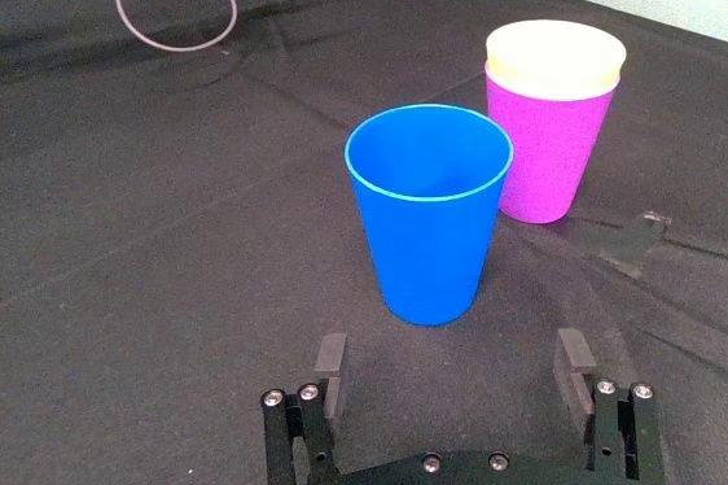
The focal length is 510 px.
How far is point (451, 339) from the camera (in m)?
0.22
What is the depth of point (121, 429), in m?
0.19
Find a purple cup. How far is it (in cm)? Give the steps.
Position in the image: (549, 157)
Opposite edges: (546, 224), (558, 20)
Span in pixels = sqrt((558 - 546)^2 + (224 - 20)^2) = 204 px
Actual span ≈ 10.6 cm
Distance from the camera = focal length * actual span / span in pixels = 510 * 10.6 / 204 = 26.5 cm
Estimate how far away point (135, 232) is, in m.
0.28
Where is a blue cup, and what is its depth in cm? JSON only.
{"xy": [428, 217], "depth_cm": 17.4}
